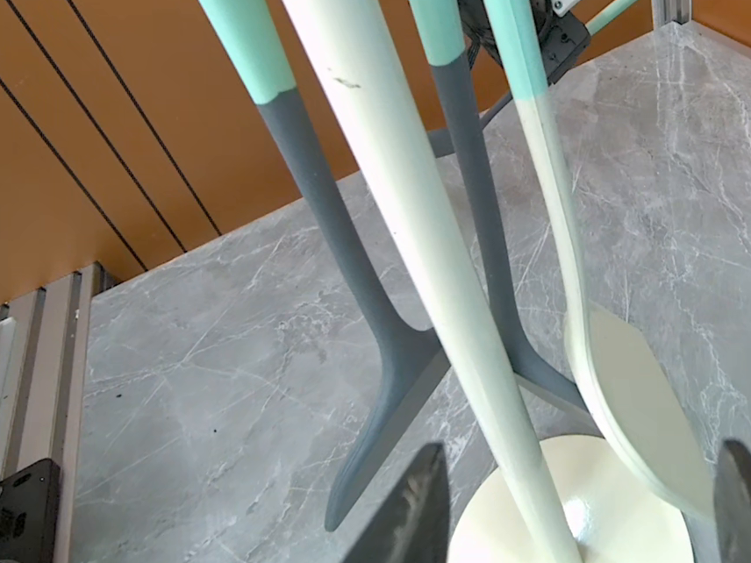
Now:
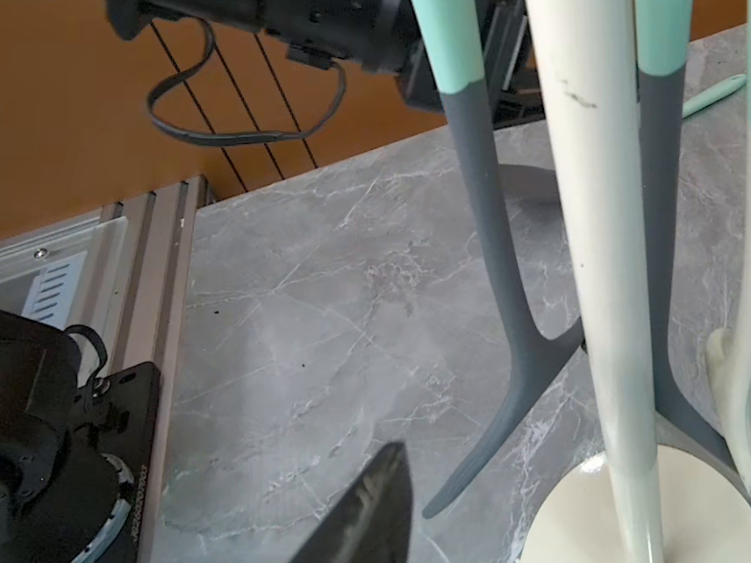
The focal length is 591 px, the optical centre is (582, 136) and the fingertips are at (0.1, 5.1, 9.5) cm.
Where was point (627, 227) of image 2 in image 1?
[423, 190]
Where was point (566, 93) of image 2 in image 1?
[334, 79]
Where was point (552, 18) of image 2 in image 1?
[303, 18]
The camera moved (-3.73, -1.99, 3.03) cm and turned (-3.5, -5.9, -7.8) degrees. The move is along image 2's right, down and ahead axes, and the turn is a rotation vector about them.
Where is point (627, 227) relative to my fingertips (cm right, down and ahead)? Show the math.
Same point in image 1: (423, 190)
Lens distortion: small
Without the rotation = (423, 190) rotated by (3.5, 5.9, 7.8) degrees = (484, 136)
Shift in x = 484 - 627 = -143 px
Pixels from centre = 484 - 582 = -98 px
Depth = (focal length · move right - pixels from centre · move ahead) / shift = (591 · (-3.73) - (-98) · 3.03) / (-143) = (-2204.43 - (-296.94)) / (-143) = -1907.49 / (-143) = 13.3 cm
Right of the camera = (x - centre x) · depth / focal length = (627 - 582) · 13.3 / 591 = 1.0 cm
Down from the camera = (y - centre y) · depth / focal length = (227 - 136) · 13.3 / 591 = 2.0 cm
Offset = (right, down, depth) - fingertips = (1.0, 2.0, 13.3) - (0.1, 5.1, 9.5) = (0.9, -3.1, 3.8) cm
Between the fingers? no
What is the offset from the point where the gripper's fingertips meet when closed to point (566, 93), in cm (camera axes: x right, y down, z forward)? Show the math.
Same point in image 1: (334, 79)
Lens distortion: small
Without the rotation = (334, 79) rotated by (3.5, 5.9, 7.8) degrees = (413, 17)
Shift in x = 413 - 566 = -153 px
Pixels from centre = 413 - 582 = -169 px
Depth = (focal length · move right - pixels from centre · move ahead) / shift = (591 · (-3.73) - (-169) · 3.03) / (-153) = (-2204.43 - (-512.07)) / (-153) = -1692.36 / (-153) = 11.1 cm
Right of the camera = (x - centre x) · depth / focal length = (566 - 582) · 11.1 / 591 = -0.3 cm
Down from the camera = (y - centre y) · depth / focal length = (93 - 136) · 11.1 / 591 = -0.8 cm
Offset = (right, down, depth) - fingertips = (-0.3, -0.8, 11.1) - (0.1, 5.1, 9.5) = (-0.4, -5.9, 1.6) cm
Between the fingers? no
